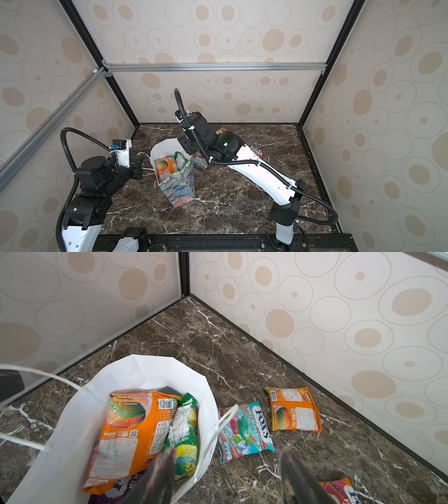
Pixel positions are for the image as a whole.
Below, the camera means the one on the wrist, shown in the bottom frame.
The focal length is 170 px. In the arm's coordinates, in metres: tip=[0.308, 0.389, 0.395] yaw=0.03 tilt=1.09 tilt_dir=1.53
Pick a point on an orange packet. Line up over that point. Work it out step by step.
Orange packet: at (132, 430)
Spot straight below the gripper: (203, 484)
Gap right in the image: about -0.126 m
Gap up in the image: about 0.065 m
Image right, in the arm's axes = (cos(yaw), sin(yaw)) = (cos(0.03), sin(0.03)) = (1.000, 0.030)
Image up, in the arm's axes = (-sin(yaw), cos(yaw)) = (-0.030, 1.000)
Move = gap right * image right + gap up * image up = -0.126 * (1.000, 0.030) + 0.065 * (-0.030, 1.000) = (-0.128, 0.061) m
Goal = tip + move = (0.308, 0.389) + (-0.128, 0.061) = (0.180, 0.450) m
Length of the move = sqrt((-0.128)^2 + 0.061^2) = 0.142 m
Lined up to begin with (within 0.02 m)? 0.142 >= 0.02, so no
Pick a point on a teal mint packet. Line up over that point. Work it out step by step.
Teal mint packet: at (244, 430)
Spot straight below the gripper: (203, 484)
Gap right in the image: about 0.099 m
Gap up in the image: about 0.111 m
Image right, in the arm's axes = (cos(yaw), sin(yaw)) = (cos(0.03), sin(0.03)) = (1.000, 0.030)
Image up, in the arm's axes = (-sin(yaw), cos(yaw)) = (-0.030, 1.000)
Move = gap right * image right + gap up * image up = 0.099 * (1.000, 0.030) + 0.111 * (-0.030, 1.000) = (0.096, 0.114) m
Goal = tip + move = (0.308, 0.389) + (0.096, 0.114) = (0.404, 0.503) m
Length of the move = sqrt(0.096^2 + 0.114^2) = 0.149 m
Lined up to begin with (within 0.02 m)? 0.149 >= 0.02, so no
